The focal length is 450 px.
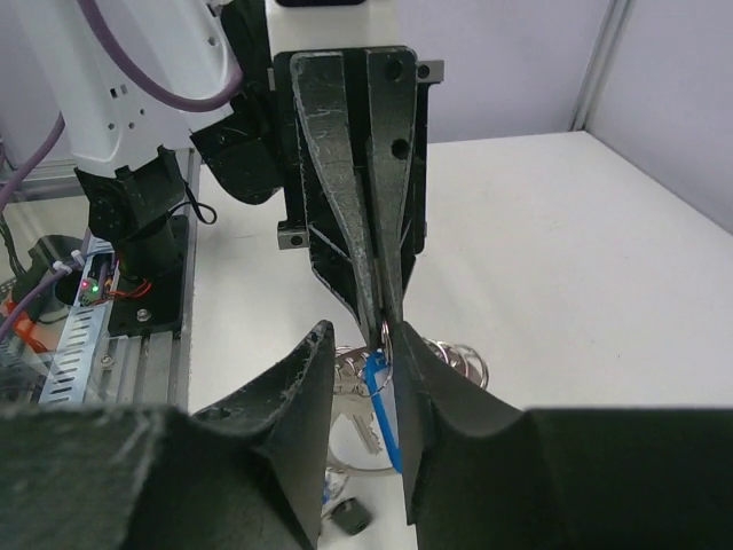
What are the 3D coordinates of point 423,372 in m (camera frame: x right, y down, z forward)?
(0.012, 0.021, 0.097)

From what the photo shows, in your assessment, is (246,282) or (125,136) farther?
(246,282)

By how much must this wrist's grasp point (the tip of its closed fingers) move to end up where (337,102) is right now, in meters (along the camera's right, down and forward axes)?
(-0.011, -0.090, 0.033)

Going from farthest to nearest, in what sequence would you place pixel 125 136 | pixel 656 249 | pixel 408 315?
1. pixel 656 249
2. pixel 408 315
3. pixel 125 136

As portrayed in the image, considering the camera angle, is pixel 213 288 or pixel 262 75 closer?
pixel 262 75

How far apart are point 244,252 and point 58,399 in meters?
0.242

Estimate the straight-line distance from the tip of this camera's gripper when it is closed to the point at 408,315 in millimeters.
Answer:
328

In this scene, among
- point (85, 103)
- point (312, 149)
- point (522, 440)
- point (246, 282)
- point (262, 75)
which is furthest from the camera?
point (246, 282)

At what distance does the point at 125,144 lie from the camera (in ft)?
1.281

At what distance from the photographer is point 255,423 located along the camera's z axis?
67 mm

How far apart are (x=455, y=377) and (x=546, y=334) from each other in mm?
401

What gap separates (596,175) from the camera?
2.350 ft

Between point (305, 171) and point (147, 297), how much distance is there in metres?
0.350

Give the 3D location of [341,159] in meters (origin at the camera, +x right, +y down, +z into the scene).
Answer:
(-0.011, -0.048, 0.182)

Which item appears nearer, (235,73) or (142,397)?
(235,73)

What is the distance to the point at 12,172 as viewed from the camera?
674 mm

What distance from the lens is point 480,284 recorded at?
51.4 cm

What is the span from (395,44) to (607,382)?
368mm

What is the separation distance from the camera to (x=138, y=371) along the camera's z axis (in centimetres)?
41.6

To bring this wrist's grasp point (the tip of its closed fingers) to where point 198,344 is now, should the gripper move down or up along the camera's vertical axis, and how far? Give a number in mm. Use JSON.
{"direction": "down", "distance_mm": 48}

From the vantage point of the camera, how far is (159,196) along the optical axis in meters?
0.441

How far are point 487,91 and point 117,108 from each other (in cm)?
65.0

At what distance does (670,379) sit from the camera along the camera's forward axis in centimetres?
42.0

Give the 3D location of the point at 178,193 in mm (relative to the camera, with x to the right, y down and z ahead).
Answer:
(-198, -88, 461)

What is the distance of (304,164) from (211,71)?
139 mm

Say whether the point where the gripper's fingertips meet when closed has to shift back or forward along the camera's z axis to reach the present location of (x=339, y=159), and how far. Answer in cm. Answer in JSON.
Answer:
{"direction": "forward", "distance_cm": 3.2}

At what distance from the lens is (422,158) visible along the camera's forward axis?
0.221 metres
